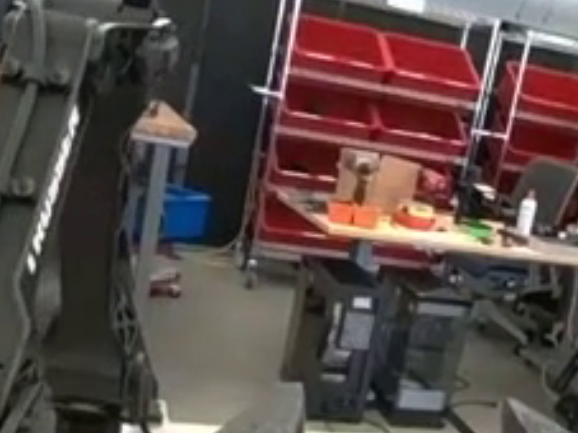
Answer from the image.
Out of pixel (370, 182) and pixel (85, 253), closest to the camera is pixel (85, 253).
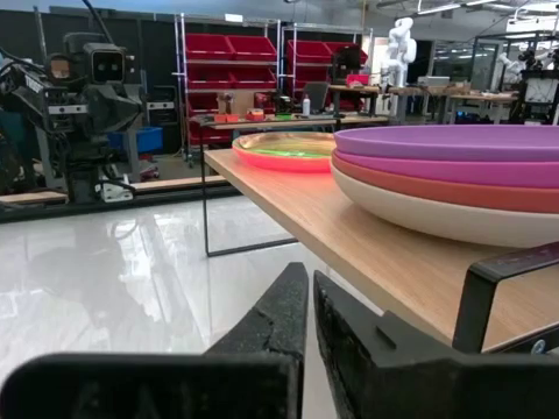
Out of pixel (147, 175) and pixel (478, 240), closest to the camera is pixel (478, 240).
